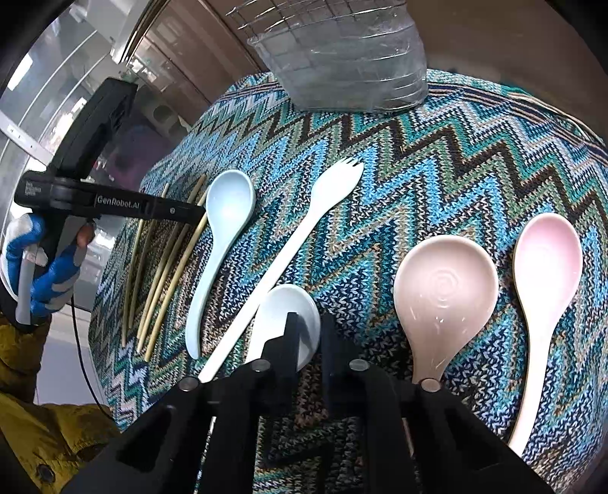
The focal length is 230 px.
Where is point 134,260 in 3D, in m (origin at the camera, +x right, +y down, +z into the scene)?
(-0.226, 0.001, 0.242)

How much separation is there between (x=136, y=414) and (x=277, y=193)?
27.7 cm

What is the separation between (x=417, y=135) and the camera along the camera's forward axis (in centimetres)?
14.0

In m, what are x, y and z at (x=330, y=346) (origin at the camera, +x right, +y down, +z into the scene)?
(0.008, 0.034, 0.086)

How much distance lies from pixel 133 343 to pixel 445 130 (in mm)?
359

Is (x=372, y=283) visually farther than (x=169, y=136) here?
No

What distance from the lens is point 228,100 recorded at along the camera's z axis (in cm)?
30.2

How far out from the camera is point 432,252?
9.2 centimetres

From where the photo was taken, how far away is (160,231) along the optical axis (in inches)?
9.27

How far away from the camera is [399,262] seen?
118 mm

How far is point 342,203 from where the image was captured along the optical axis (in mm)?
146

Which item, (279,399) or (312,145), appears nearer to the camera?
(279,399)

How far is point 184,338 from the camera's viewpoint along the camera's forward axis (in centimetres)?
16.4

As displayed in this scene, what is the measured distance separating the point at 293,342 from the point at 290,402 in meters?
0.030

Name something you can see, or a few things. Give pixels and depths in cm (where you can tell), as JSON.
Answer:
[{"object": "beige spoon", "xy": [445, 289], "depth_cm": 9.0}, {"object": "chopsticks", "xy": [163, 262], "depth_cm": 20.8}, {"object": "pink spoon", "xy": [543, 274]}]

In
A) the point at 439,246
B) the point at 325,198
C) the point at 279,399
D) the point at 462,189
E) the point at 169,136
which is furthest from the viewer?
the point at 169,136

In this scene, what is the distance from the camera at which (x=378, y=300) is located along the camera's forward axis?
11.7 centimetres

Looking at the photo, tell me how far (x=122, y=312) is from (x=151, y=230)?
11.7 cm
